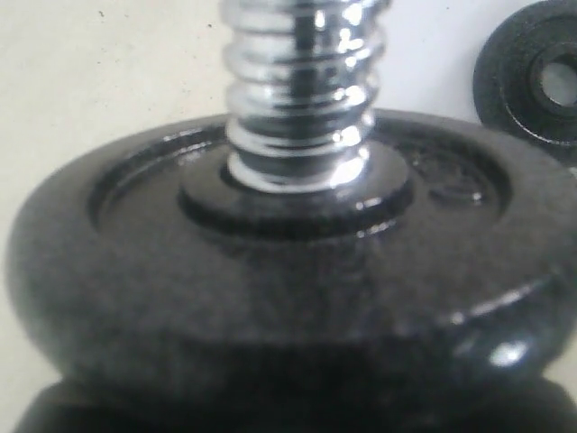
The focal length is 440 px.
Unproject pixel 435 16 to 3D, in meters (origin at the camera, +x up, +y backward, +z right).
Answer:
(0.110, -0.275, 0.092)

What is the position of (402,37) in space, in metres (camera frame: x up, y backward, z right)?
(0.099, -0.277, 0.072)

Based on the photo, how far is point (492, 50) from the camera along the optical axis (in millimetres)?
259

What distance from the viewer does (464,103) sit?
267mm

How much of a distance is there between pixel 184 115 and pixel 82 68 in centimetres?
8.5

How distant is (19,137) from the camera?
314 millimetres

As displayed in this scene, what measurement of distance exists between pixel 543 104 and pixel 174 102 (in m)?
0.224

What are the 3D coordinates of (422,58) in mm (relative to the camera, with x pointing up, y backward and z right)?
(85, -274, 83)

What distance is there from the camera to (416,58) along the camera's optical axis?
0.274m

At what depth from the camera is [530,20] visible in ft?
0.833

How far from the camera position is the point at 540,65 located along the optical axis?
9.88 inches

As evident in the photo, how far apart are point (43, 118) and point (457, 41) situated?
279 mm

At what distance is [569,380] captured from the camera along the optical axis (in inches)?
9.59

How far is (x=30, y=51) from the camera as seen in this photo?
32.2 cm

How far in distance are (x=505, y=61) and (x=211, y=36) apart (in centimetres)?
18.5

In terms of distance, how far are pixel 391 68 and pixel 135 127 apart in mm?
172

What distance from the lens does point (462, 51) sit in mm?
270

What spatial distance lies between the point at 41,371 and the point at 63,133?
15.7cm
